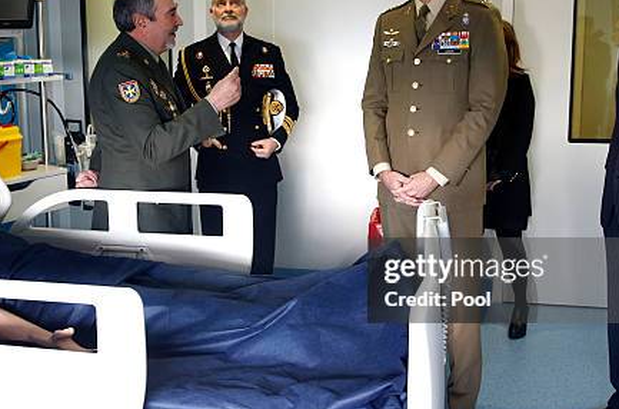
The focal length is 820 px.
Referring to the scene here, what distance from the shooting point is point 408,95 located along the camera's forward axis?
8.85 ft

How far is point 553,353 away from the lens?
350cm

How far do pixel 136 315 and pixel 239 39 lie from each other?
2.27m

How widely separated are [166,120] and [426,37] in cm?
94

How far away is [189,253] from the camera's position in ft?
8.43

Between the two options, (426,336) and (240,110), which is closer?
(426,336)

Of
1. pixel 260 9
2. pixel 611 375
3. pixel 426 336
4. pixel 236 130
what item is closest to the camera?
pixel 426 336

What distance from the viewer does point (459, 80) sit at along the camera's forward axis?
103 inches

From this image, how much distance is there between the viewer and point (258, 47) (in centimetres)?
374

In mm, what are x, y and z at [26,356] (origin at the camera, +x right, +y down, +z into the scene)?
(-614, 330, 1766)

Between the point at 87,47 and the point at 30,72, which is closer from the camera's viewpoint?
the point at 30,72

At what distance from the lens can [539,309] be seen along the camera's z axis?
4.15 meters

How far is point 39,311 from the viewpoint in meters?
2.21

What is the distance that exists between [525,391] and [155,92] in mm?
1752

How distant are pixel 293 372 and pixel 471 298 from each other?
1022mm

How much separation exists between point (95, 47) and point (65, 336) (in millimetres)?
3103

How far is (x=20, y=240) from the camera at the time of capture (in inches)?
93.8

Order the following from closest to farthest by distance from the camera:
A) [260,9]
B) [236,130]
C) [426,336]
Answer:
[426,336] → [236,130] → [260,9]

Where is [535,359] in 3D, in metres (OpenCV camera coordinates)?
(0.94, 0.64, 3.43)

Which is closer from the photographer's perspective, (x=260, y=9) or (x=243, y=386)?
(x=243, y=386)

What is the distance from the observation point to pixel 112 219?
2.62m

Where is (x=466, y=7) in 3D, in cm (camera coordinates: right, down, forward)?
(50, -63, 262)

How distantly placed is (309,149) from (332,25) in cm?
68
